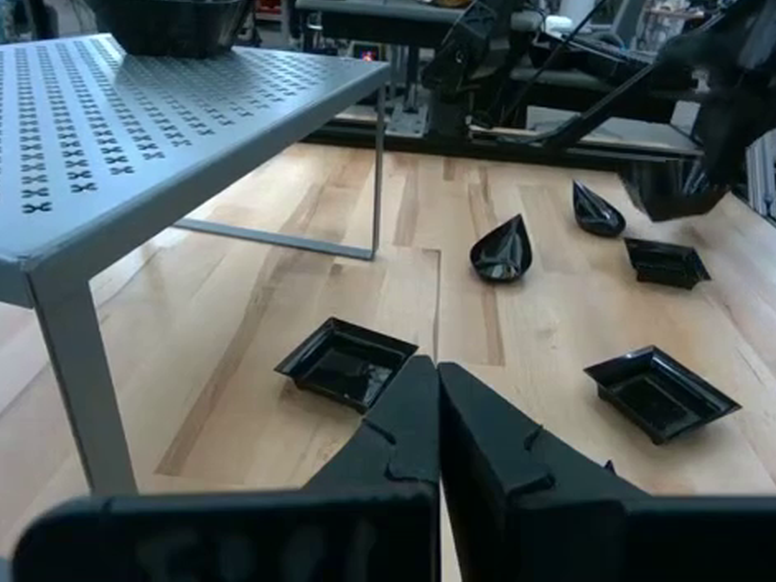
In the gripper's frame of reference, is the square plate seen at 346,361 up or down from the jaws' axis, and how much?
down 0.097 metres
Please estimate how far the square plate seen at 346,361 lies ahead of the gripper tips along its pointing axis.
0.196 metres
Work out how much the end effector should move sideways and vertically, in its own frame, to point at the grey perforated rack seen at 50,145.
left 0.129 metres, up 0.040 metres
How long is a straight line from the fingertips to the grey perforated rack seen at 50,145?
0.164 metres
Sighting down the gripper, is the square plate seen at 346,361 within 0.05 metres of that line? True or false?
false
